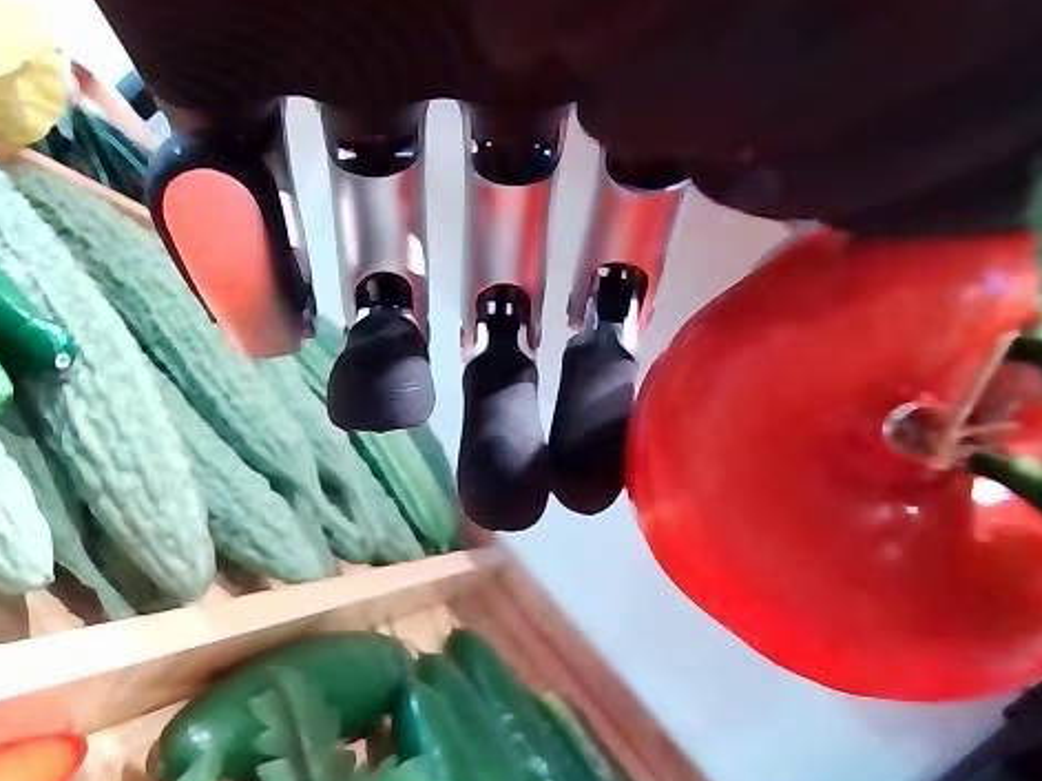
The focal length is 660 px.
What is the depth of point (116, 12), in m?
0.065
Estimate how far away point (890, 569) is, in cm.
7.3
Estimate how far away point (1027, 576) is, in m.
0.069
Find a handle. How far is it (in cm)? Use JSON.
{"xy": [503, 465], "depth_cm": 12.1}
